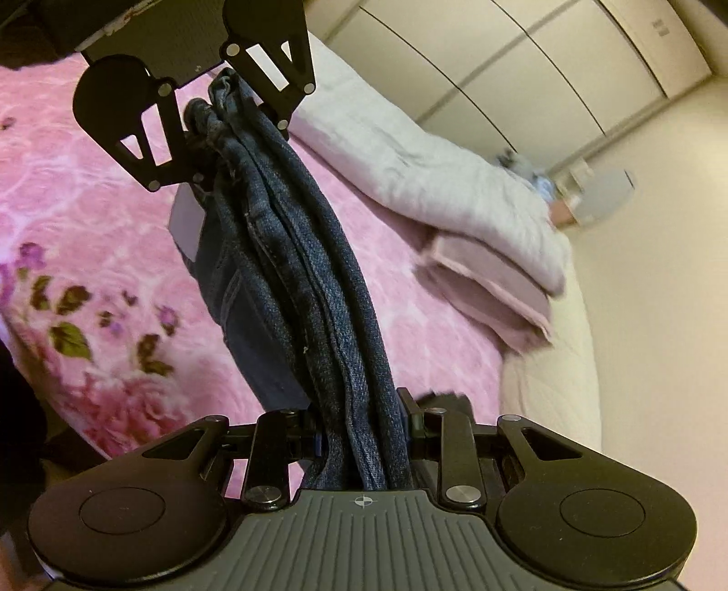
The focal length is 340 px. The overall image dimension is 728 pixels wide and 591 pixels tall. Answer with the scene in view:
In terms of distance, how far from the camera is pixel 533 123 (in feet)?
5.841

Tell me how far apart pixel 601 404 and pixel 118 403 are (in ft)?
3.934

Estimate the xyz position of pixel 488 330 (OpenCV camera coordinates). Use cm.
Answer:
(39.7, 4.8, 106.7)

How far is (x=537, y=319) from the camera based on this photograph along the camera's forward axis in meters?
0.941

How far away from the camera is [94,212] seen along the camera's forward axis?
0.441 m

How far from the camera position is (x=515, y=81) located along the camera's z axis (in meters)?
1.628

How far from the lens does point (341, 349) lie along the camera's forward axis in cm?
9.7

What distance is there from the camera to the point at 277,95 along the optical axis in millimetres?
159

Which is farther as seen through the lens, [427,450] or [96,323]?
[96,323]

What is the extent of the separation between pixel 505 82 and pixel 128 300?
2281 millimetres

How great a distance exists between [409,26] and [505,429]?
7.912 ft

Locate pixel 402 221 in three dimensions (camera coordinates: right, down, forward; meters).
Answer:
(0.111, -0.300, 1.048)

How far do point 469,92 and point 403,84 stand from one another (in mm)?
443

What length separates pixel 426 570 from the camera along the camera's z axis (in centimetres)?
4.0

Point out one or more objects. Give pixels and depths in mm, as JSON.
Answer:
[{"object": "folded pale quilt", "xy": [432, 181], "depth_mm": 1056}, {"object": "jeans", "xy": [309, 291], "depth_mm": 100}]

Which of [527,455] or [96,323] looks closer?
[527,455]

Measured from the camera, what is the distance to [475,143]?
79.48 inches

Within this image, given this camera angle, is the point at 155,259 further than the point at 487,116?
No
